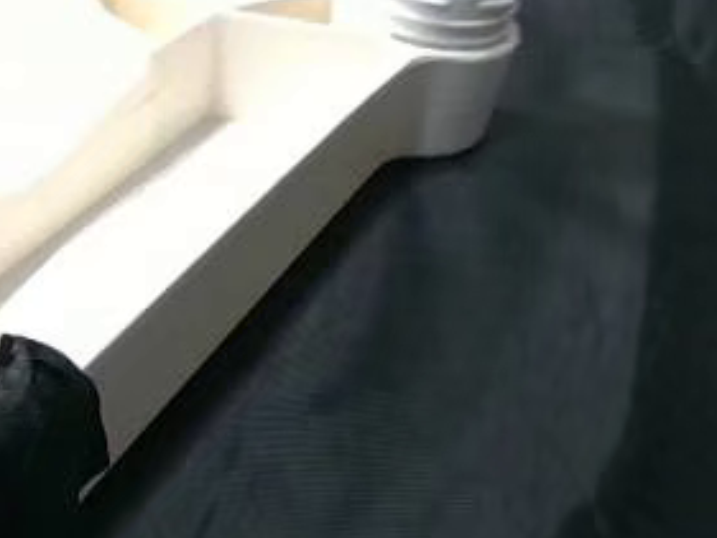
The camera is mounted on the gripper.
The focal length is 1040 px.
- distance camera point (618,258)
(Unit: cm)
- Roughly 27.6 centimetres.
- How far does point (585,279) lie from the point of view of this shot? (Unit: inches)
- It's about 10.5 inches away.
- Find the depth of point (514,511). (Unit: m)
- 0.203 metres, roughly.
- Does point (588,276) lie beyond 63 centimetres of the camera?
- no
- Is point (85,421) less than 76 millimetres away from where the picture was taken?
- no
